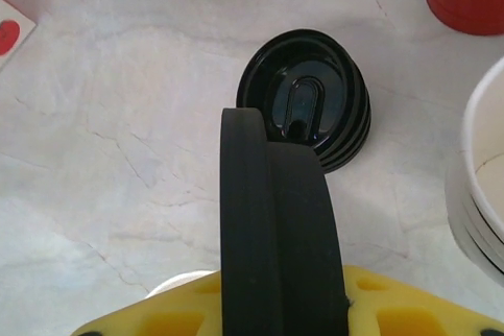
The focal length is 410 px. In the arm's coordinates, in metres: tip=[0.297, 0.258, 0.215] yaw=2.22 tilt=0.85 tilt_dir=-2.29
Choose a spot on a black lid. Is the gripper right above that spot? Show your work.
Black lid: at (305, 94)
Spot straight below the gripper: (288, 287)
Error right in the image ≈ -0.021 m (measured in the arm's xy plane; from this camera angle, the point appears right of the landing spot)
Error up in the image ≈ 0.126 m
Image right, in the arm's axes = (cos(yaw), sin(yaw)) = (cos(2.22), sin(2.22)) = (-0.605, 0.797)
Image up, in the arm's axes = (-sin(yaw), cos(yaw)) = (-0.797, -0.605)
Move = error right × image right + error up × image up = -0.021 × (-0.605, 0.797) + 0.126 × (-0.797, -0.605) = (-0.088, -0.093) m
Goal = tip + move = (0.297, 0.258) + (-0.088, -0.093) = (0.209, 0.165) m
Distance to move = √((-0.088)² + (-0.093)²) = 0.128 m
Lined up (within 0.02 m)? 0.128 ≥ 0.02, so no
